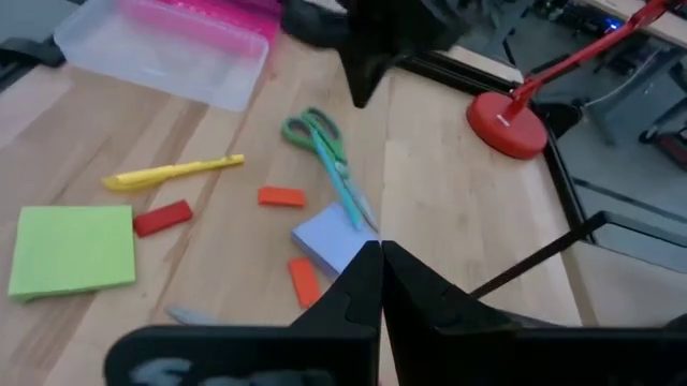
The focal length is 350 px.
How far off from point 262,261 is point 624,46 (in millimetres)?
4320

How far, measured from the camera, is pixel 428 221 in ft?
1.411

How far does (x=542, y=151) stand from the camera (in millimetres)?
612

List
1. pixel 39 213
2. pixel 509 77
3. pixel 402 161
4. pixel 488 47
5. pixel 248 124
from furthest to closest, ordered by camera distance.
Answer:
pixel 488 47 → pixel 509 77 → pixel 402 161 → pixel 248 124 → pixel 39 213

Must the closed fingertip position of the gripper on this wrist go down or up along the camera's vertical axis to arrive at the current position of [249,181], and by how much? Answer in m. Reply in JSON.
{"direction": "up", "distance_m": 0.034}

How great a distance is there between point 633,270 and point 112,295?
0.406m

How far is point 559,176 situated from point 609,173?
7.762 feet

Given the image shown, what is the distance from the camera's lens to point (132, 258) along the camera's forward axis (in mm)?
290

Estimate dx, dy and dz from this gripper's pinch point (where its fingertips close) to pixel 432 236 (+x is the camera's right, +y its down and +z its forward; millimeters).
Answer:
(95, 30, 308)

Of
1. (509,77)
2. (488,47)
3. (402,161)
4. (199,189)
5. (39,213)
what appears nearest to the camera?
(39,213)

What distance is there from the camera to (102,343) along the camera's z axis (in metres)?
0.254

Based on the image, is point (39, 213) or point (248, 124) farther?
point (248, 124)

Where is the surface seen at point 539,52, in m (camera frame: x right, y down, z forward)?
(1.849, -1.366, 3.265)

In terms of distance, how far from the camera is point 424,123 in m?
0.551

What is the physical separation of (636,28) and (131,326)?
2.580ft

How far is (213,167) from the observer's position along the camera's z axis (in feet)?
1.229

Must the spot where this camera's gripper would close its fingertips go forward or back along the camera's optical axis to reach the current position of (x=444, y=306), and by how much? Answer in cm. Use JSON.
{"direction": "back", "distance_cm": 4.4}

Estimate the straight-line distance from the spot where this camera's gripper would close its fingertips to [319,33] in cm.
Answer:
20.8

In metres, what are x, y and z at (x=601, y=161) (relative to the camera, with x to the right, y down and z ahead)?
(1.843, -0.248, 2.465)

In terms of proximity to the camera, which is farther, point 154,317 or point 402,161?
point 402,161

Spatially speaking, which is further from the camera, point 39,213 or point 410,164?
point 410,164

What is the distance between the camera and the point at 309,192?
399 millimetres

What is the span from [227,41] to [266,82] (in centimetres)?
7.7

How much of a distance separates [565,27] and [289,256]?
4876mm

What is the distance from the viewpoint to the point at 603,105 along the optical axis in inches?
106.49

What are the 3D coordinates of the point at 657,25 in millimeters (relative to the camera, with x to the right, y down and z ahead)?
(1888, -1030, 2080)

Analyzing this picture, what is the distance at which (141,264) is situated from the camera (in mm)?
296
